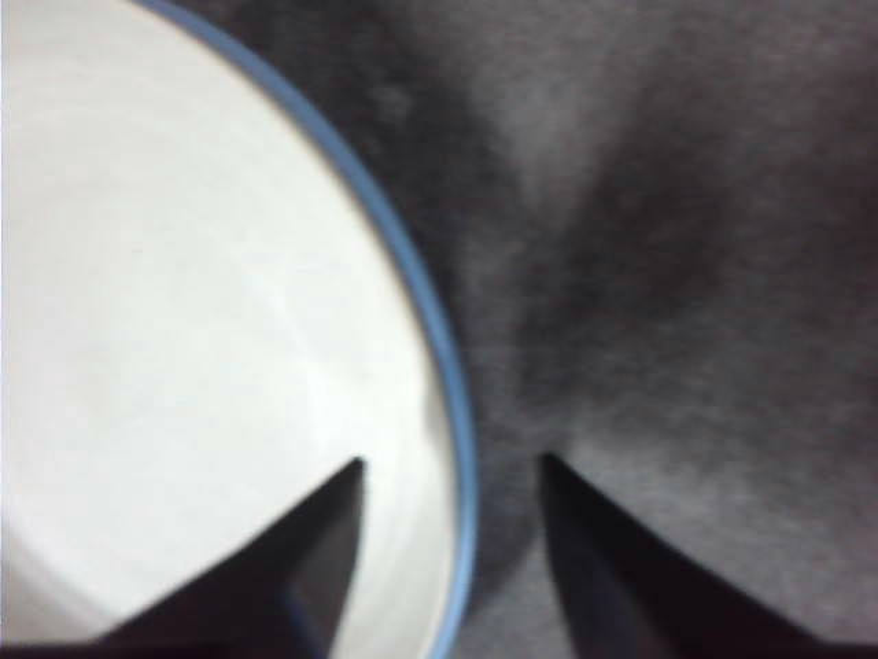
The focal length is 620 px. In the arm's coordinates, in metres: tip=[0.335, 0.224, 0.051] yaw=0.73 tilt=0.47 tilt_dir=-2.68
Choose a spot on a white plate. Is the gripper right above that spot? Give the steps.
White plate: at (179, 342)
Where the gripper would land: (473, 457)
Gap right in the image ≈ -0.077 m
Gap up in the image ≈ 0.016 m
Image right, in the arm's axes = (cos(yaw), sin(yaw)) = (cos(0.73), sin(0.73)) = (0.745, 0.667)
Image up, in the arm's axes = (-sin(yaw), cos(yaw)) = (-0.667, 0.745)
Move = gap right × image right + gap up × image up = -0.077 × (0.745, 0.667) + 0.016 × (-0.667, 0.745) = (-0.068, -0.039) m
Target = tip + move = (0.335, 0.224) + (-0.068, -0.039) = (0.267, 0.185) m
Distance to move = √((-0.068)² + (-0.039)²) = 0.078 m
Lined up (within 0.02 m)? 0.078 ≥ 0.02, so no
